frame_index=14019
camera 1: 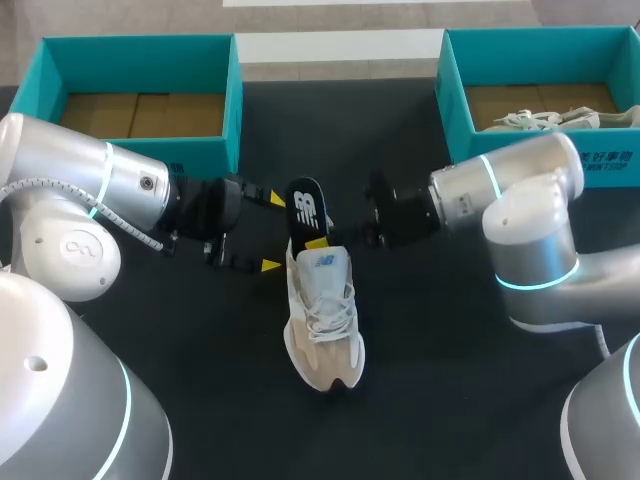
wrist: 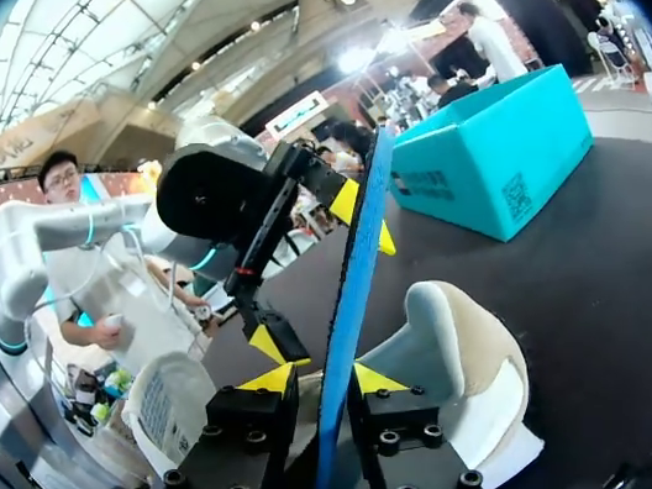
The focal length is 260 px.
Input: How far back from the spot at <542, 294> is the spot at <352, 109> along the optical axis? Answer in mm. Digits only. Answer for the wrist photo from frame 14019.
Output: 5626
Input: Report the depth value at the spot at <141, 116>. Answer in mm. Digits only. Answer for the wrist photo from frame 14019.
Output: 4325
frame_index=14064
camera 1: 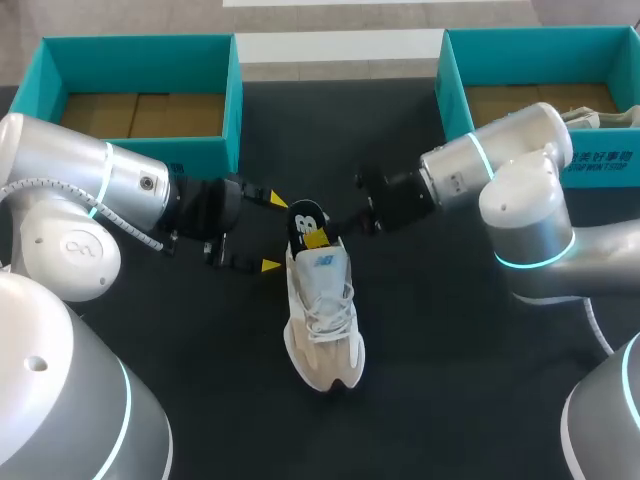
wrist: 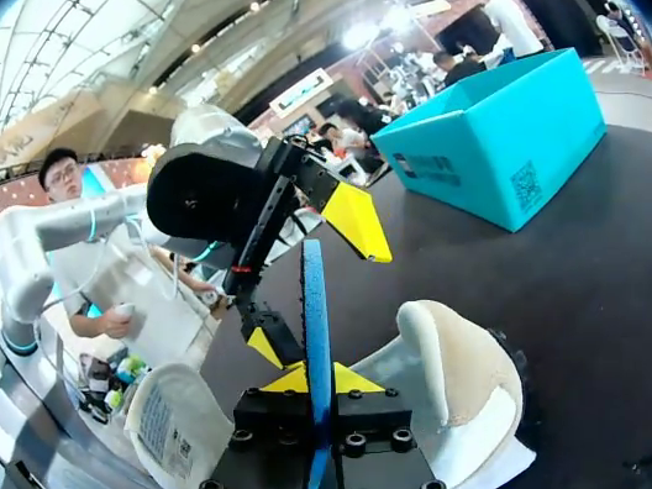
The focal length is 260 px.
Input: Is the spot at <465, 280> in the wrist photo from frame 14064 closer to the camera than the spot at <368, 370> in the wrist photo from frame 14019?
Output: No
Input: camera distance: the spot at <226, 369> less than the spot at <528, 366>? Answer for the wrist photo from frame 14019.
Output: No
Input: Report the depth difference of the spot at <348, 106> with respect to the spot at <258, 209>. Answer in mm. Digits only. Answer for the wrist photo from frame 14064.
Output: 1452
